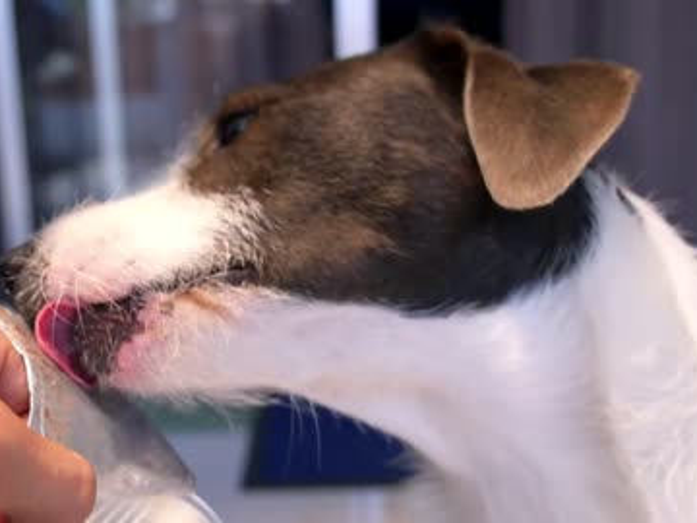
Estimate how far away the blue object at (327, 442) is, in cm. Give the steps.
Endpoints: (245, 465), (411, 461)
Actual size ≈ 7.9 cm
Apparent size = sqrt((411 - 245)^2 + (465 - 461)^2) = 166 px
Focal length ≈ 1750 px
Distance from the camera = focal length * actual size / apparent size = 1750 * 7.9 / 166 = 83.3 cm
